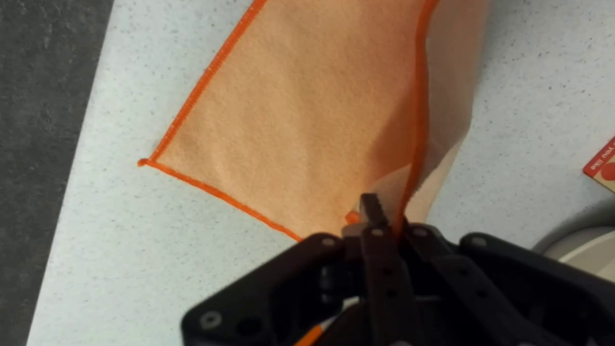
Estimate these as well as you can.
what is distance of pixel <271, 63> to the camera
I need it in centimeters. 22.5
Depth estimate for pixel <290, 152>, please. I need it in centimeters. 26.2
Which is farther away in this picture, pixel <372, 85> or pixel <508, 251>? pixel <372, 85>
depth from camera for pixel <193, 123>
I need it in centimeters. 24.1
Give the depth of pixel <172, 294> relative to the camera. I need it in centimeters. 33.2
